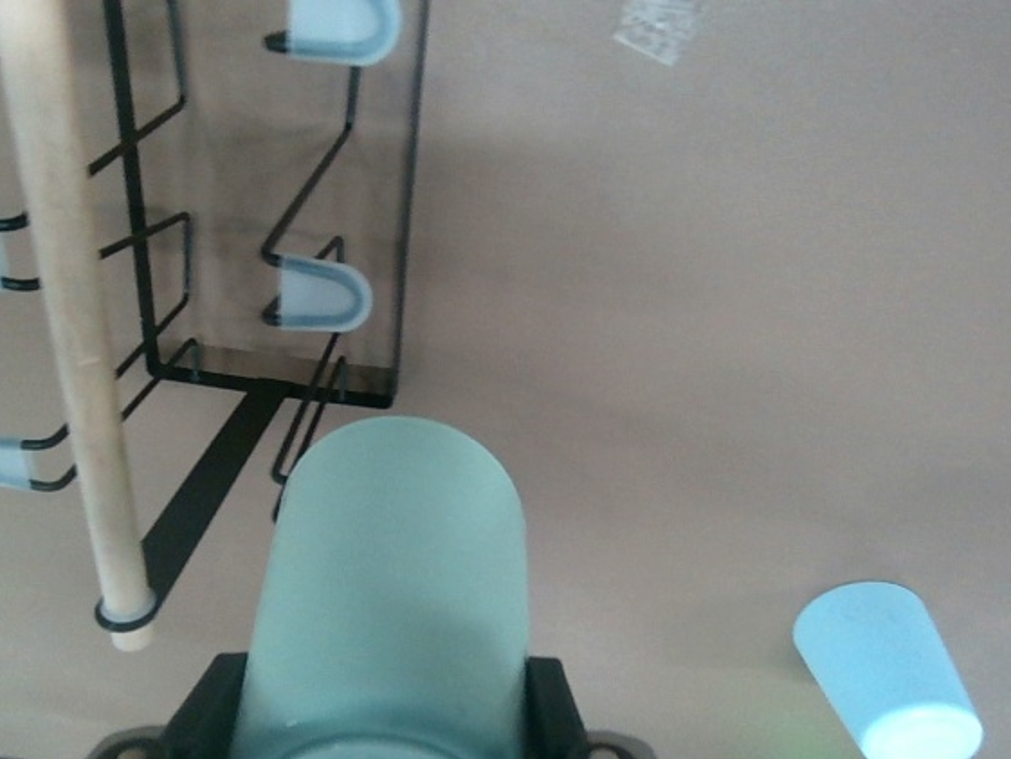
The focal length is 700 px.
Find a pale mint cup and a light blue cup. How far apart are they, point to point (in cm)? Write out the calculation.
Pale mint cup: at (388, 595), depth ≈ 13.7 cm
Light blue cup: at (887, 678), depth ≈ 36.3 cm
Gap across the image ≈ 26.4 cm
Depth gap = 36.3 − 13.7 = 22.6 cm
Straight-line distance = √(gap across the image² + depth gap²) = √(26.4² + 22.6²) = 34.8 cm
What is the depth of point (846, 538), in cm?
39.5
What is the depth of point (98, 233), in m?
0.340
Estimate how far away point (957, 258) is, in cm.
31.1
